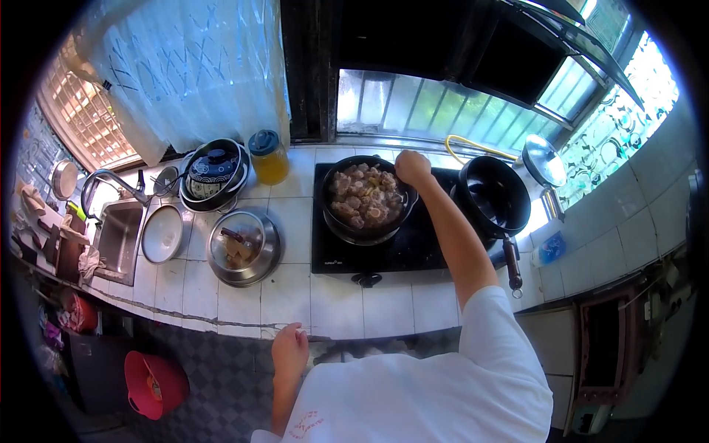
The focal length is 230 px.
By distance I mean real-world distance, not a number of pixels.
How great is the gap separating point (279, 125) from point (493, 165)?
734mm

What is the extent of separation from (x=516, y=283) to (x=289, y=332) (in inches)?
20.65

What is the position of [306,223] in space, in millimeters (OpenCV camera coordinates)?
(-165, -15, 710)

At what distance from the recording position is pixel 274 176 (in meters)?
0.729

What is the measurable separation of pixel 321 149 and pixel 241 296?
1.955 feet

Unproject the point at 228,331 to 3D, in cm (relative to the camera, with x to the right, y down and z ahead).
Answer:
(-39.4, 31.4, 55.9)

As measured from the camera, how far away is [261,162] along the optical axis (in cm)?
66.3

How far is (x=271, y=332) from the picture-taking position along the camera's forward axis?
0.576m

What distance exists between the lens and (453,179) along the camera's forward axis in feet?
2.453

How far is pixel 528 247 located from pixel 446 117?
65.5cm

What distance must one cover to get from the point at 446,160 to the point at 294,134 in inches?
25.05

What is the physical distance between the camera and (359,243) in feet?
2.041

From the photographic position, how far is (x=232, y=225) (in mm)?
631

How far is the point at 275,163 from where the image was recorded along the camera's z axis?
0.679 metres

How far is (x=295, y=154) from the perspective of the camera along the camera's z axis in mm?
812

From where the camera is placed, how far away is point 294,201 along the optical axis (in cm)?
74.4

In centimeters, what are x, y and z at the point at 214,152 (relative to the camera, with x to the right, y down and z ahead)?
(-48.3, -25.4, 62.5)

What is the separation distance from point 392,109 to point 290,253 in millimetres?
658
